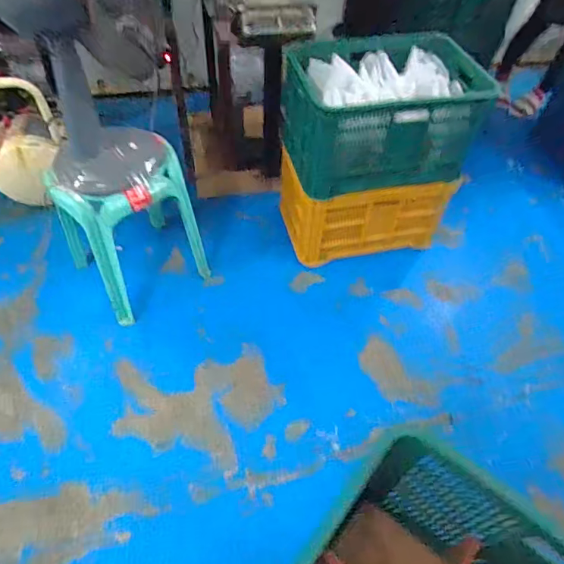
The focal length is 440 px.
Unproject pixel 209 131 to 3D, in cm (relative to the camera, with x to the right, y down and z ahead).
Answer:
(-30.8, -64.0, 187.2)

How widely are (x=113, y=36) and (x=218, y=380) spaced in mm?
957

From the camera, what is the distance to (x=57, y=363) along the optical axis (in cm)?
127.8

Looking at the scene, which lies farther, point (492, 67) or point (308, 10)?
point (492, 67)

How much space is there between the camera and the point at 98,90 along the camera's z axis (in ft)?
3.806

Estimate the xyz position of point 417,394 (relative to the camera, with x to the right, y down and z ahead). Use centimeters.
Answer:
(38.5, 32.0, 125.3)

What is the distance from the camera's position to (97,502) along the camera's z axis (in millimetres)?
1023

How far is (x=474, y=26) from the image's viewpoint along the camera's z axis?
1.860m

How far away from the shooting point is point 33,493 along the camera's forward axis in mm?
1040

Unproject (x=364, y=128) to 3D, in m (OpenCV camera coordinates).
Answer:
(0.211, -0.394, 1.131)

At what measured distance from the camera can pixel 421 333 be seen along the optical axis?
1350 millimetres

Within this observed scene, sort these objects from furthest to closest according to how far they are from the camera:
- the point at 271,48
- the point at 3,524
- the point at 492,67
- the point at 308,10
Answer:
the point at 492,67 → the point at 271,48 → the point at 308,10 → the point at 3,524

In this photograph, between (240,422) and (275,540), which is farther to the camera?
(240,422)

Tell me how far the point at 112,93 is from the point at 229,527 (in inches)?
46.28

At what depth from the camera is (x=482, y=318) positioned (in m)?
1.366

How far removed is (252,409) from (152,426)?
263mm

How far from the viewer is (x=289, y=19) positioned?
1219 millimetres

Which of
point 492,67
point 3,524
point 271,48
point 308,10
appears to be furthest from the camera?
point 492,67

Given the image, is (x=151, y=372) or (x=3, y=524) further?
(x=151, y=372)

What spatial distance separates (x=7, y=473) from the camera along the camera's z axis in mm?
1084

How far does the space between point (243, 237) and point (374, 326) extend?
60.3 centimetres

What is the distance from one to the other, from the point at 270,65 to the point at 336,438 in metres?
1.211

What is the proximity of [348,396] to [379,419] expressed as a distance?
0.104 meters
